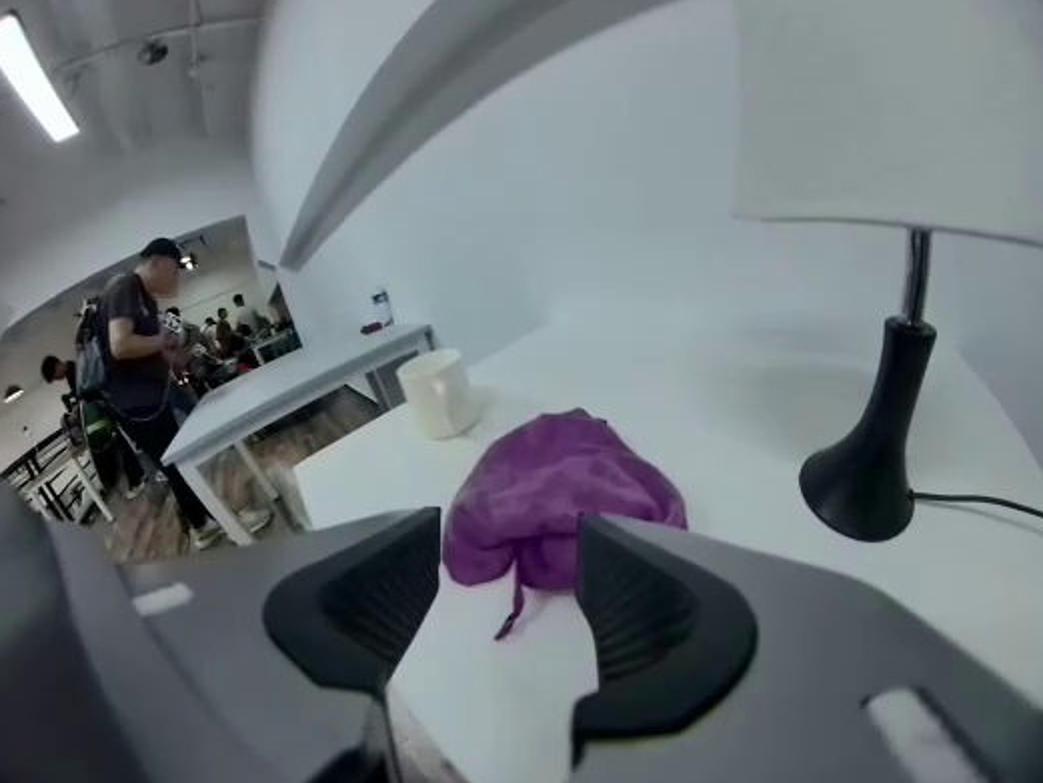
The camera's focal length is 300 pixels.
width across the cup located at (437, 391): 0.074 m
the cup located at (437, 391)/the purple cloth located at (553, 481) closer to camera: the purple cloth
